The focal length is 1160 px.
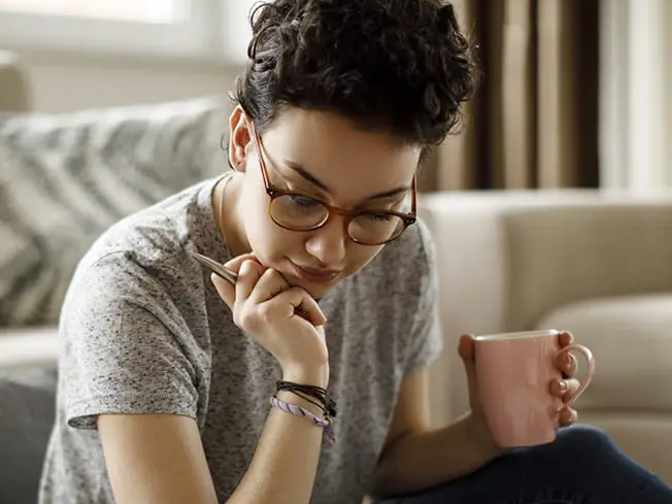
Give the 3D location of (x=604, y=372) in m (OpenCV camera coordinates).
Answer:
(0.47, 0.21, 2.03)

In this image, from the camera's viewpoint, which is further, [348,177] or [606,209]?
[606,209]

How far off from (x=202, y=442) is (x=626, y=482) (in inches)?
17.8

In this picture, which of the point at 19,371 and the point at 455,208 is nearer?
the point at 19,371

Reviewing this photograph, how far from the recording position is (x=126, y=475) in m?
1.00

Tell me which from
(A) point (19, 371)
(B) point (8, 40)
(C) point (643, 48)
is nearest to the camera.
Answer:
(A) point (19, 371)

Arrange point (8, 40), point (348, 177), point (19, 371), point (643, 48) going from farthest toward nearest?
1. point (643, 48)
2. point (8, 40)
3. point (19, 371)
4. point (348, 177)

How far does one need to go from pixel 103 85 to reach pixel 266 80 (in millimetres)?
2043

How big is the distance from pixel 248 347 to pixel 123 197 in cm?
101

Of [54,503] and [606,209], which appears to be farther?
[606,209]

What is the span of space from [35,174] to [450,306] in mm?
834

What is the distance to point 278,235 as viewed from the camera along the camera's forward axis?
1020 millimetres

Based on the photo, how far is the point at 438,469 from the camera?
132 cm

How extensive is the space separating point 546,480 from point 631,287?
1.23 meters

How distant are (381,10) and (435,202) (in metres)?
1.44

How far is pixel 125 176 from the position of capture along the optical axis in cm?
215

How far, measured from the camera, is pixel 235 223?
1.15 meters

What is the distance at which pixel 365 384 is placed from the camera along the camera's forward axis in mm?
1314

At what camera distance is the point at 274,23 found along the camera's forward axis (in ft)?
3.40

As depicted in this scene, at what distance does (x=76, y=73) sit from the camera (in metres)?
2.92

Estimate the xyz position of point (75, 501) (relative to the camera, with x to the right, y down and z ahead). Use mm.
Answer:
(-262, 251, 1163)

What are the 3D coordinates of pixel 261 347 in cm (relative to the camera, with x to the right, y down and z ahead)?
(-8, 10, 120)

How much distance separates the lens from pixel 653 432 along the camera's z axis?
1990 mm
